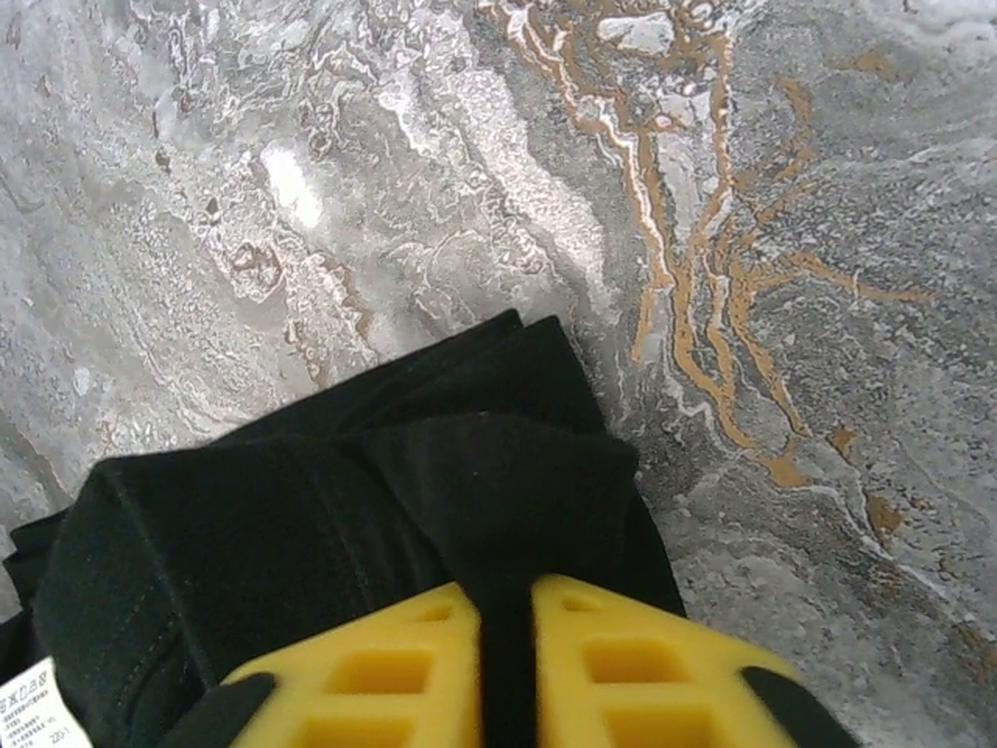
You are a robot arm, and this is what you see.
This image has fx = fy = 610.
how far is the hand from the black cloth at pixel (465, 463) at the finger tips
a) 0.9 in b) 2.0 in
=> a
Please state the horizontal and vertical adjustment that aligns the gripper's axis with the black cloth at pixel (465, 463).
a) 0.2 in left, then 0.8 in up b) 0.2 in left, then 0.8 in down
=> a
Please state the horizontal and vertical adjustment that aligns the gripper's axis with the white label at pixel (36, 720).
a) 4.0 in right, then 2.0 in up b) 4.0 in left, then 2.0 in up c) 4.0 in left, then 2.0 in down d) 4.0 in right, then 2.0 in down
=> c
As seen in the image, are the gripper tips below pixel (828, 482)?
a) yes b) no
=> a
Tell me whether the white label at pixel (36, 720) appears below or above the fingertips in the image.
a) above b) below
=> b
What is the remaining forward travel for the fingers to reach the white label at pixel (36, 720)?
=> 0.7 in
